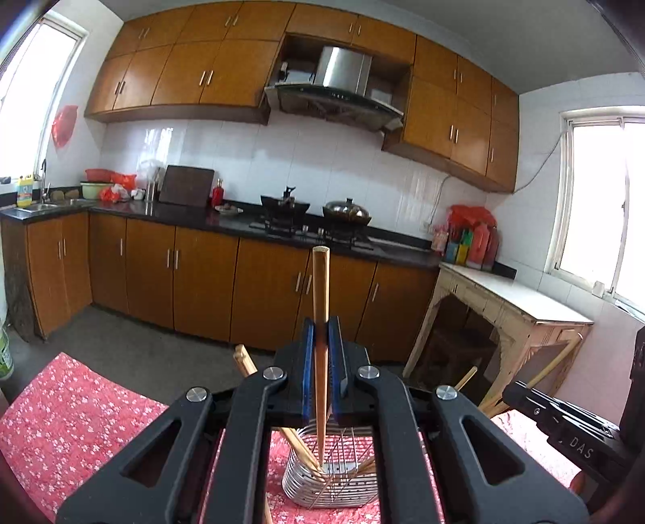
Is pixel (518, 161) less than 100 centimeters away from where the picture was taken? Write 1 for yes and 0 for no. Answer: 0
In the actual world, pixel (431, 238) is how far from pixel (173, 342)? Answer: 207.2 centimeters
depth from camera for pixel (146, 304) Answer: 126.6 centimeters
